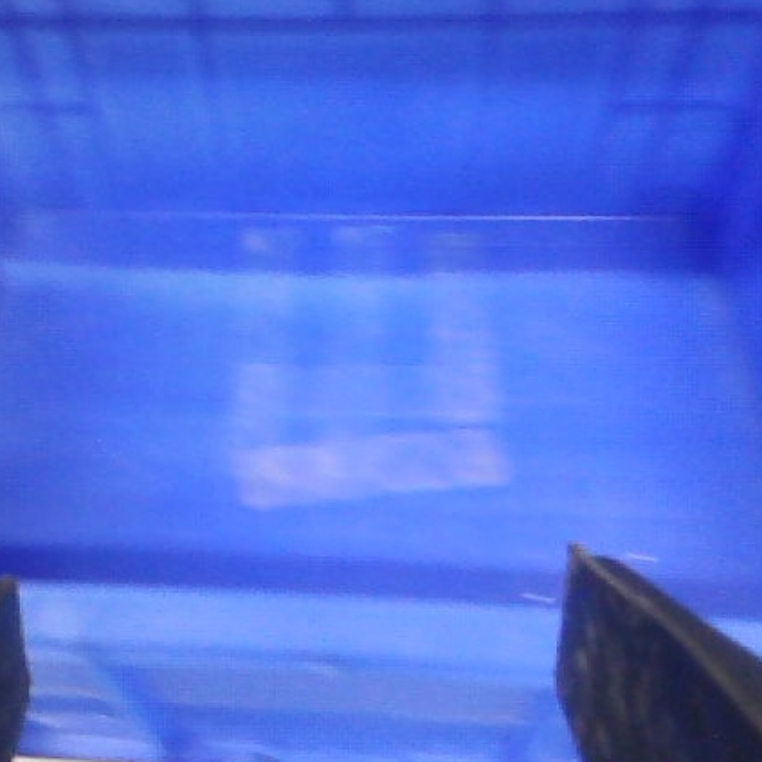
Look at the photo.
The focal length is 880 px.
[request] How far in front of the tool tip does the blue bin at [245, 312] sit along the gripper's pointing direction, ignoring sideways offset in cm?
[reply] Around 37.5 centimetres.
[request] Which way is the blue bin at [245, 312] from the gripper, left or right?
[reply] Left.
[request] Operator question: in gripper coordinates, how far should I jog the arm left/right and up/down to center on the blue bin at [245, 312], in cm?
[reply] Left: 2.1 centimetres; down: 6.0 centimetres.
